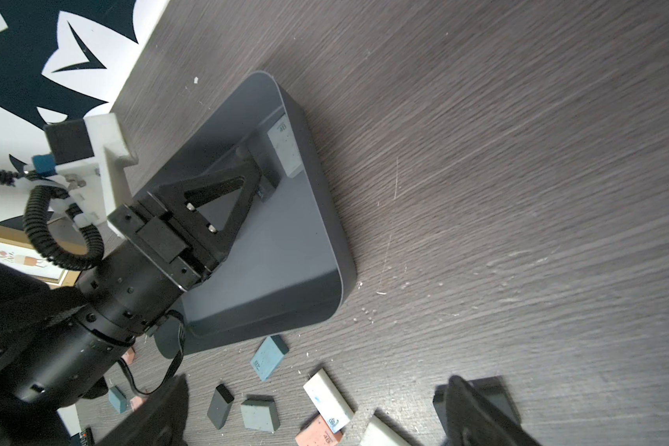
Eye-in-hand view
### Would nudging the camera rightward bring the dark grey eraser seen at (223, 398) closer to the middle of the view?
No.

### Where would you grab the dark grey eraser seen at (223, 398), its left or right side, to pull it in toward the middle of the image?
Right.

